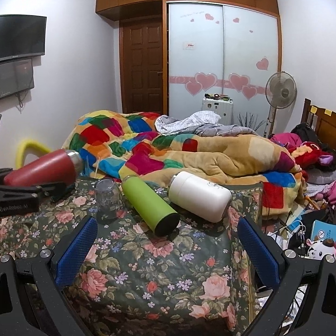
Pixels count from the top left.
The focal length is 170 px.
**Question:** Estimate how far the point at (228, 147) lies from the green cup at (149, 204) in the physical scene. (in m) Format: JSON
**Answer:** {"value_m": 0.531}

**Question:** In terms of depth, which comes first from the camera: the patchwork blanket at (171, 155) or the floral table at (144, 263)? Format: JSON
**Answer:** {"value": "floral table"}

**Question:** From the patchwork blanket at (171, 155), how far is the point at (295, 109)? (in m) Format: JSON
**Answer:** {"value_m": 1.656}

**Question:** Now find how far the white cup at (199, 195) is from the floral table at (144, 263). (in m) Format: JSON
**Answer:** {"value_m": 0.182}

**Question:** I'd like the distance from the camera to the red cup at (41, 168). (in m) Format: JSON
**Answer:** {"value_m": 0.173}

